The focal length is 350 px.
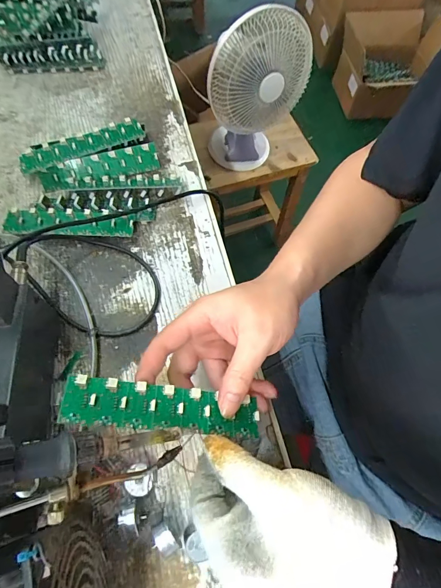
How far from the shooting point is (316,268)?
0.304m

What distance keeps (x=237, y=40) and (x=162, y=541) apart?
700mm

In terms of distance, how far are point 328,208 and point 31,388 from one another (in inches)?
12.90

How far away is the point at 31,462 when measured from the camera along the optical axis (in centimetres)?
17.1

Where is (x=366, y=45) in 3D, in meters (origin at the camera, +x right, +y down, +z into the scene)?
(0.543, -0.926, 1.296)

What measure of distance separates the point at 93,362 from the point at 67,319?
0.053 m

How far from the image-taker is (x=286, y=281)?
27.8 centimetres

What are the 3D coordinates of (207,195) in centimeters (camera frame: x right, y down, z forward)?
(-1.5, -11.5, 40.5)

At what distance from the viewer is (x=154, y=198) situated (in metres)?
0.407

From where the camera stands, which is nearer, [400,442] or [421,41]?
[400,442]

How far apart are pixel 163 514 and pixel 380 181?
0.367 meters

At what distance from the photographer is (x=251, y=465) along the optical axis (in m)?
0.208

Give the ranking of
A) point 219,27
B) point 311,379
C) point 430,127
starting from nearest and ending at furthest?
1. point 430,127
2. point 311,379
3. point 219,27

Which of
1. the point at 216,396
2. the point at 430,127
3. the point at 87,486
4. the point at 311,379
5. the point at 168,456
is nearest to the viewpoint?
the point at 87,486

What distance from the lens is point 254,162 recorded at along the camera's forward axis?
839 mm

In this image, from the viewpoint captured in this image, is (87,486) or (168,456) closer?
(87,486)

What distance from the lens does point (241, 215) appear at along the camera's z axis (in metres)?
1.132

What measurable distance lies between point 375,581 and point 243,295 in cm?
18.1

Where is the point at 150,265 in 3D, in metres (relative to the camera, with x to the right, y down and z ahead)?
(-0.076, -0.031, 0.375)

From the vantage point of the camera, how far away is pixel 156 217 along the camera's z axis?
397mm

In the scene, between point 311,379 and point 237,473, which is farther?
point 311,379

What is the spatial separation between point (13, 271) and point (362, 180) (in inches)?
13.68

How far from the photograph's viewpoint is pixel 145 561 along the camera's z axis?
266 mm
